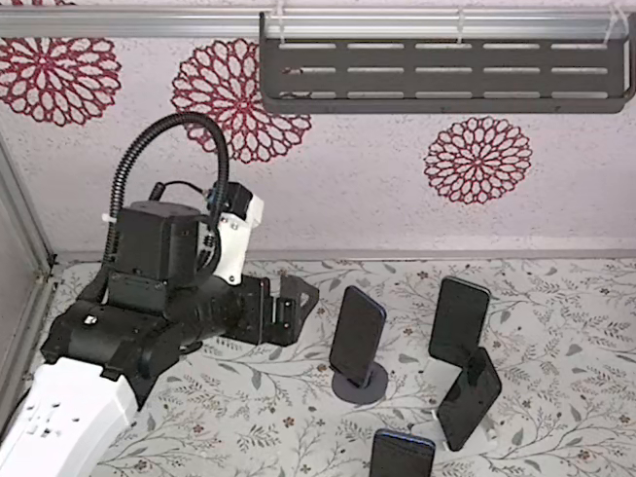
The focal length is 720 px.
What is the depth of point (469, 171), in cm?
116.9
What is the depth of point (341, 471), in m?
0.985
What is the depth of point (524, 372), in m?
1.092
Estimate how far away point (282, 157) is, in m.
1.131
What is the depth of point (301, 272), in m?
1.224
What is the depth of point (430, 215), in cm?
123.7
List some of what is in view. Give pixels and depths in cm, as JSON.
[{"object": "black folding phone stand", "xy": [460, 409], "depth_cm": 110.4}]
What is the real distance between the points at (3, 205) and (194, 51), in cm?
41.6
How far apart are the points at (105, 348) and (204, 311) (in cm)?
12.8
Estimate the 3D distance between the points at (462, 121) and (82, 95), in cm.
55.9
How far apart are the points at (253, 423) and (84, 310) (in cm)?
51.0
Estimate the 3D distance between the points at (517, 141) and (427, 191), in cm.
16.5
